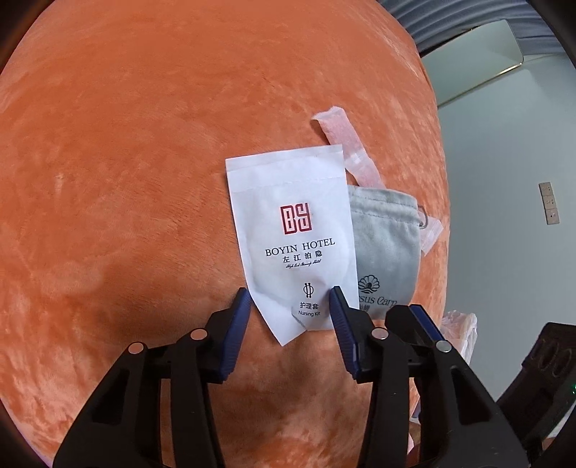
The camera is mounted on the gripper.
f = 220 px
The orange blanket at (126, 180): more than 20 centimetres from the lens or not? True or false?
False.
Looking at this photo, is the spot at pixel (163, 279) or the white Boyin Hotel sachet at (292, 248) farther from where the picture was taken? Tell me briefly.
The white Boyin Hotel sachet at (292, 248) is the more distant one.
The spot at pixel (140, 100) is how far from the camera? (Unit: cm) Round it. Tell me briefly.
Somewhere near 10 centimetres.
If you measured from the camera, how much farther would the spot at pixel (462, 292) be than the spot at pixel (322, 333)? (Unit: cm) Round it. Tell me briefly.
Roughly 73 centimetres.
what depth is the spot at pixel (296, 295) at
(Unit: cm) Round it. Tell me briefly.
Estimated at 12 centimetres.
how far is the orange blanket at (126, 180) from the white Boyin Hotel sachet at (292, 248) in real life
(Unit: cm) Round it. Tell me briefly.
approx 10 centimetres
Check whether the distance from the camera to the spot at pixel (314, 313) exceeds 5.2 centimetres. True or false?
True.
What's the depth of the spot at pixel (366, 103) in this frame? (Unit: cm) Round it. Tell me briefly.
That's 22 centimetres.
